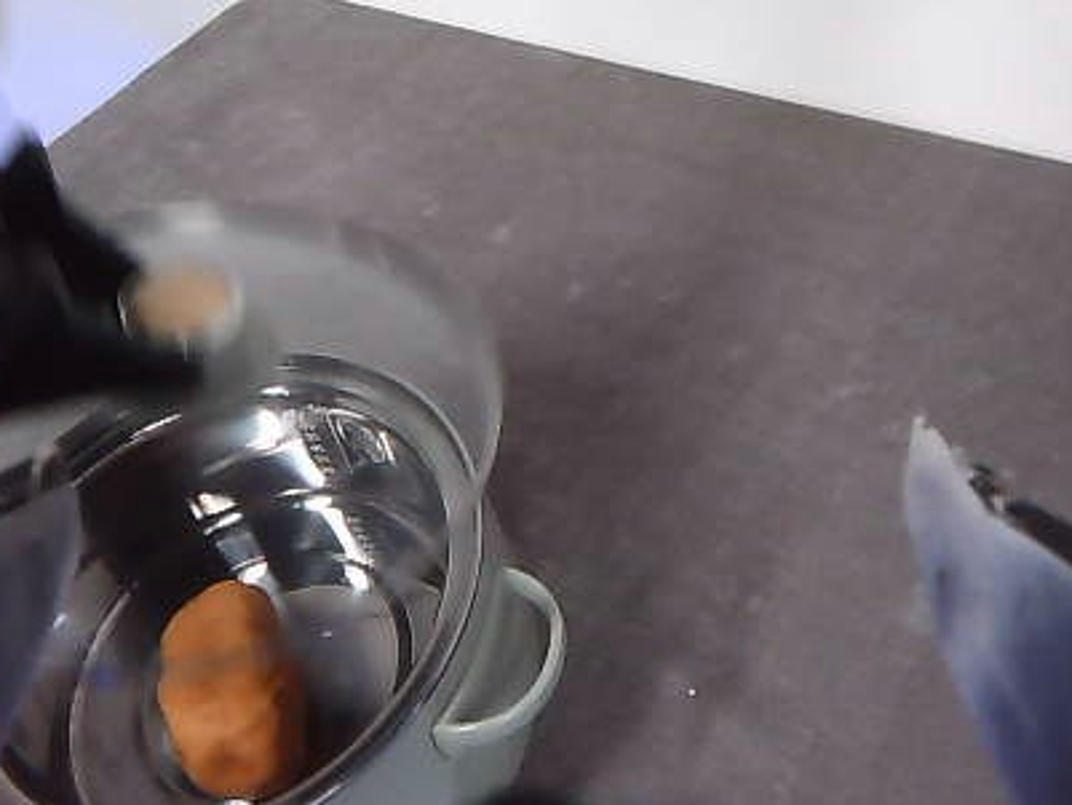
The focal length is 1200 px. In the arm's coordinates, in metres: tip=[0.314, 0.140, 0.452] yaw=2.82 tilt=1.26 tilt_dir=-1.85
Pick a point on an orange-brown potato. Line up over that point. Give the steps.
Orange-brown potato: at (233, 688)
Spot straight below the gripper: below the picture
Gap right in the picture ~ -0.140 m
Gap up in the picture ~ 0.160 m
Picture right, in the arm's axes = (cos(yaw), sin(yaw)) = (cos(2.82), sin(2.82)) = (-0.949, 0.316)
Picture up, in the arm's axes = (-sin(yaw), cos(yaw)) = (-0.316, -0.949)
Move = gap right * picture right + gap up * picture up = -0.140 * (-0.949, 0.316) + 0.160 * (-0.316, -0.949) = (0.082, -0.196) m
Goal = tip + move = (0.314, 0.140) + (0.082, -0.196) = (0.396, -0.056) m
Length of the move = sqrt(0.082**2 + (-0.196)**2) = 0.212 m
Already lined up (within 0.02 m)? 0.212 >= 0.02, so no
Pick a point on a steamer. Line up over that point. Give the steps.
Steamer: at (477, 669)
Spot straight below the gripper: below the picture
Gap right in the picture ~ -0.044 m
Gap up in the picture ~ 0.140 m
Picture right, in the arm's axes = (cos(yaw), sin(yaw)) = (cos(2.82), sin(2.82)) = (-0.949, 0.316)
Picture up, in the arm's axes = (-sin(yaw), cos(yaw)) = (-0.316, -0.949)
Move = gap right * picture right + gap up * picture up = -0.044 * (-0.949, 0.316) + 0.140 * (-0.316, -0.949) = (-0.002, -0.147) m
Goal = tip + move = (0.314, 0.140) + (-0.002, -0.147) = (0.312, -0.007) m
Length of the move = sqrt((-0.002)**2 + (-0.147)**2) = 0.147 m
Already lined up (within 0.02 m)? 0.147 >= 0.02, so no
